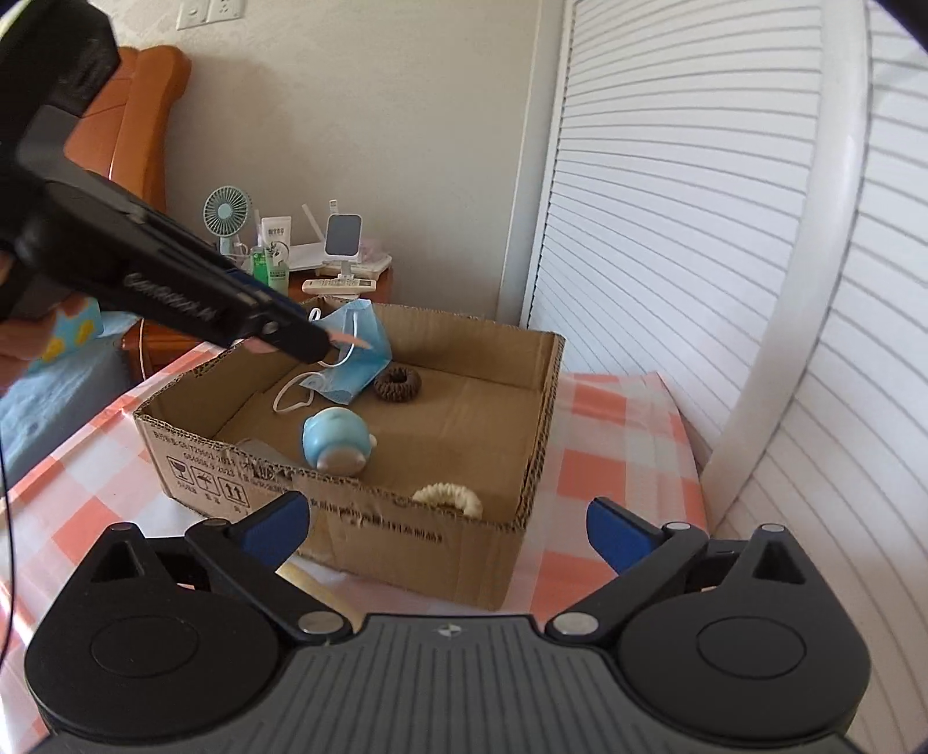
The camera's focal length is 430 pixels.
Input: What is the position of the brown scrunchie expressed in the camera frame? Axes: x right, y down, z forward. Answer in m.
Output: (-0.046, -0.010, 0.367)
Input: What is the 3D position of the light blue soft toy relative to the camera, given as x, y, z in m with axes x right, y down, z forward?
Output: (-0.071, 0.028, 0.260)
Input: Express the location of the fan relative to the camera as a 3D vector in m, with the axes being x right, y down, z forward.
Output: (-0.431, -0.355, 0.699)
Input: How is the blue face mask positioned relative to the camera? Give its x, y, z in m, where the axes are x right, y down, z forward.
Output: (-0.082, -0.033, 0.383)
